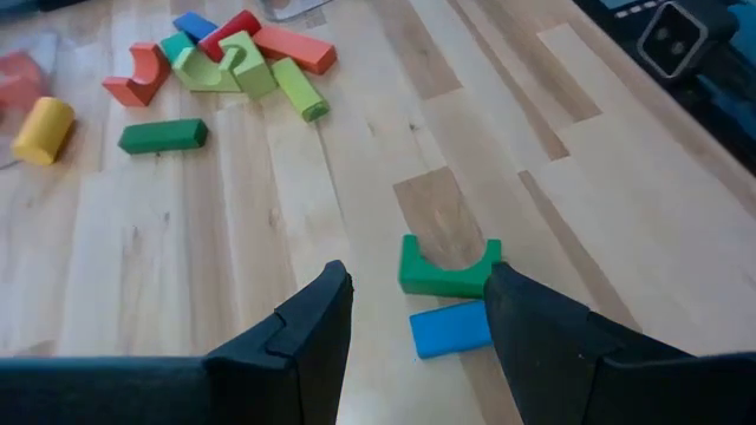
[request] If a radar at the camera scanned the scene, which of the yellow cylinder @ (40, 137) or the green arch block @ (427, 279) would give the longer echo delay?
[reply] The yellow cylinder.
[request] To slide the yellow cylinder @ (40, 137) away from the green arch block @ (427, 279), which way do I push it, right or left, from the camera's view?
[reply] Left.
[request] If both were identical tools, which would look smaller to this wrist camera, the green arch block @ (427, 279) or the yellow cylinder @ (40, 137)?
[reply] The yellow cylinder.
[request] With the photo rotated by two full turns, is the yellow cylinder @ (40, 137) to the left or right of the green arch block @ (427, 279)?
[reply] Left.
